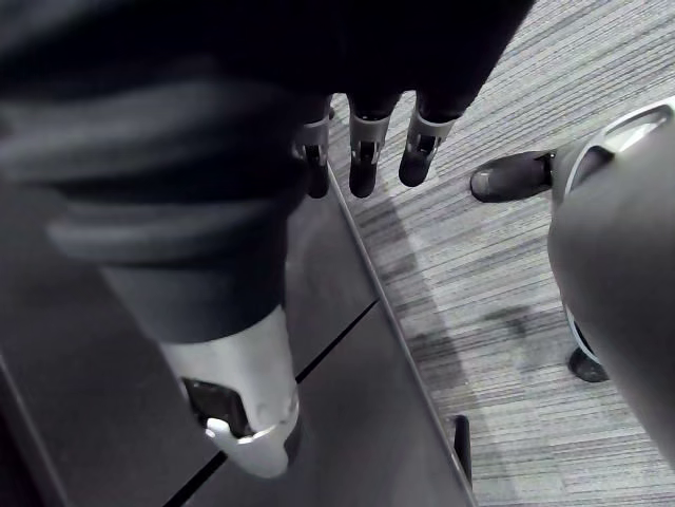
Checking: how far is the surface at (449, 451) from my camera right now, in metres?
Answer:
0.373 metres
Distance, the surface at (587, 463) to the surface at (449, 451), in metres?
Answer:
0.377 metres
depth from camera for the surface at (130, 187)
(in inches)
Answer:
1.7 inches
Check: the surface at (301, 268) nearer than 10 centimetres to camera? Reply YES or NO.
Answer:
NO
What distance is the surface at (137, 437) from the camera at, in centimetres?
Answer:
10.2 centimetres
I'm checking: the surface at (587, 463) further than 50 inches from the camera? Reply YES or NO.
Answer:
NO
